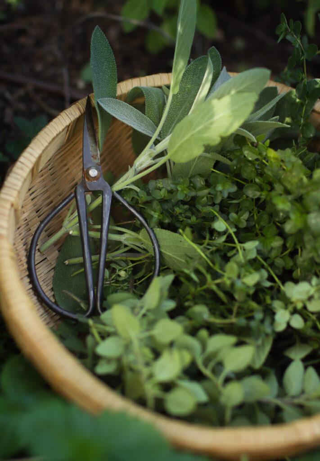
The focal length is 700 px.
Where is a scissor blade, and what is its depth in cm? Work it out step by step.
Pixel: (89, 138)
Edges: (88, 96), (91, 165)
Size in pixels = √((91 − 88)² + (165 − 96)²) = 69 px
Real size ≈ 5.4 cm
Distance from the camera = focal length × real size ÷ size in pixels = 700 × 5.4 ÷ 69 = 54.8 cm
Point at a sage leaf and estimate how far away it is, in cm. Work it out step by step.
Pixel: (102, 78)
Edges: (97, 25), (101, 148)
Size in pixels = √((101 − 97)² + (148 − 25)²) = 123 px
Real size ≈ 9.6 cm
Distance from the camera = focal length × real size ÷ size in pixels = 700 × 9.6 ÷ 123 = 54.6 cm
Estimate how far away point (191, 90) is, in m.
0.567
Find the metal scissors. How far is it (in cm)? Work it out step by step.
Pixel: (107, 195)
Edges: (76, 319), (89, 97)
Size in pixels = √((89 − 76)² + (319 − 97)²) = 222 px
Real size ≈ 17.1 cm
Distance from the camera = focal length × real size ÷ size in pixels = 700 × 17.1 ÷ 222 = 53.9 cm
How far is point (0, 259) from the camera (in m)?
0.471
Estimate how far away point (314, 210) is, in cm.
48.0
